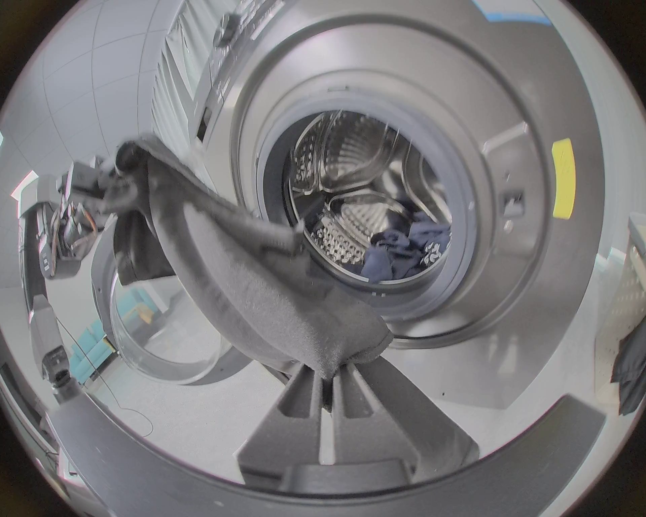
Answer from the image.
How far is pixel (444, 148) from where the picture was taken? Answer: Looks like 10.8 cm.
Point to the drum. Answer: (378, 222)
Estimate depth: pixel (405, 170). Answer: 37.3 cm, roughly.
